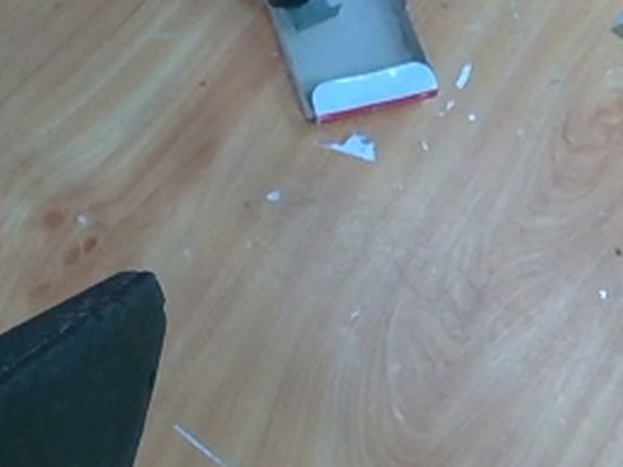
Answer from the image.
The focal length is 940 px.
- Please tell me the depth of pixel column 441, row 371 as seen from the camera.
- 26.5 centimetres from the camera.
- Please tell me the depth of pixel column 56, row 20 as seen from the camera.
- 26.9 centimetres from the camera.
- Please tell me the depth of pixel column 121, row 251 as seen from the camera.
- 25.9 centimetres from the camera.
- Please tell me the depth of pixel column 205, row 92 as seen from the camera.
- 27.1 centimetres from the camera.
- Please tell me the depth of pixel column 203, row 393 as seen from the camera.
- 25.4 centimetres from the camera.
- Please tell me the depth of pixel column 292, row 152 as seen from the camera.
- 27.2 centimetres from the camera.
